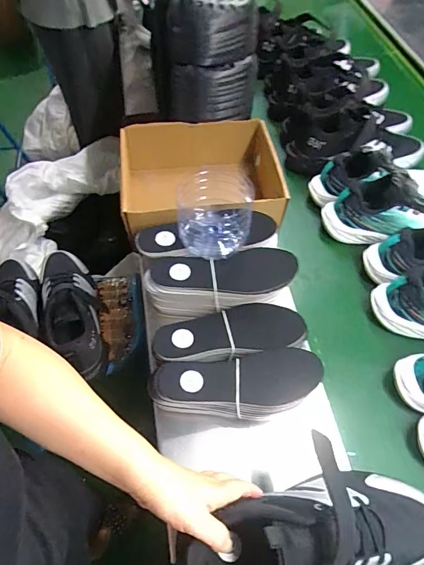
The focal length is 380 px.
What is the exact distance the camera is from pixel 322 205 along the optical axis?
0.739 m

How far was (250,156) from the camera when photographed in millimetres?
763

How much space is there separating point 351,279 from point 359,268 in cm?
2.6

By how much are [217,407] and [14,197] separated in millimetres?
927

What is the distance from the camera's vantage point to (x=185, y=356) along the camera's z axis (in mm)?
511

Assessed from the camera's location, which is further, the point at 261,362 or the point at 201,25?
the point at 201,25

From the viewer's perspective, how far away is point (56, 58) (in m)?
1.184

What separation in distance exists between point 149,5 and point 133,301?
750 millimetres

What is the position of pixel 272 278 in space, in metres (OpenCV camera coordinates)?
(0.087, -0.006, 0.541)

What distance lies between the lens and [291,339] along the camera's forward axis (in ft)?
1.718

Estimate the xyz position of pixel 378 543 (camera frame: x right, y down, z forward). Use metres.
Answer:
(0.166, 0.261, 0.376)

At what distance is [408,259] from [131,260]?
745 mm

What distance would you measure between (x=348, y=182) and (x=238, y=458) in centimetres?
51.6

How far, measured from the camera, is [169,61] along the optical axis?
719 mm

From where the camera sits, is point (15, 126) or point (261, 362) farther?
point (15, 126)

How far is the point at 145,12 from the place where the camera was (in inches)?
38.52

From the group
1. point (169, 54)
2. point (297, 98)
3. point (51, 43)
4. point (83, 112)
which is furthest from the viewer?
point (83, 112)

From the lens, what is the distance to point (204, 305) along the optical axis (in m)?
0.575

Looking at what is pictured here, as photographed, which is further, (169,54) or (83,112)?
(83,112)

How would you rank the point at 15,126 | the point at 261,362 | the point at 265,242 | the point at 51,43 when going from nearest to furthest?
the point at 261,362 < the point at 265,242 < the point at 51,43 < the point at 15,126

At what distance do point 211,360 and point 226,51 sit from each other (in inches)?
21.22

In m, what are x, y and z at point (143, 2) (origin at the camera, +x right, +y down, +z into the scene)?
(-0.174, -0.711, 0.958)

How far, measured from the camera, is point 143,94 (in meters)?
1.132
